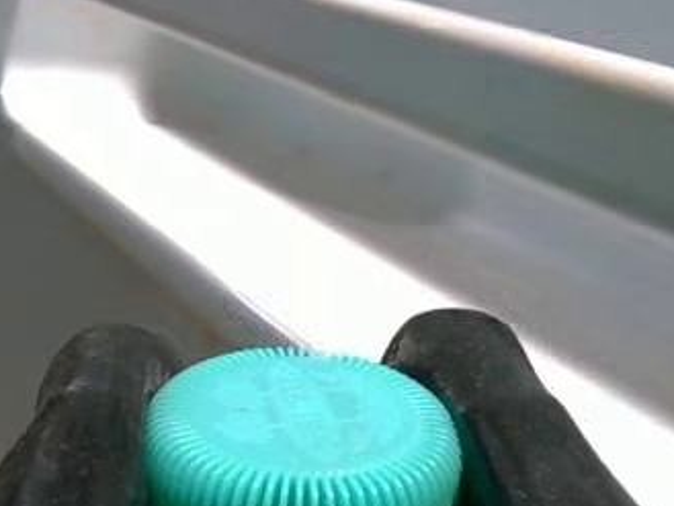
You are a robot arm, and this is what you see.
If I'm looking through this camera, how far away is point (484,494)?
(1) 0.069 m
(2) 0.139 m

1

between point (480,115) and point (306,58) which is further from camera
(1) point (480,115)
(2) point (306,58)

2

Measure how much further back point (484,58) is relative to point (455,451). In meters, please.

0.026 m.

Point (230,39) vs point (406,468): is the first one farther from the camera?
(1) Yes
(2) No

1

How far is point (484,58) away from point (480,115)? In meters, please.

0.008 m.

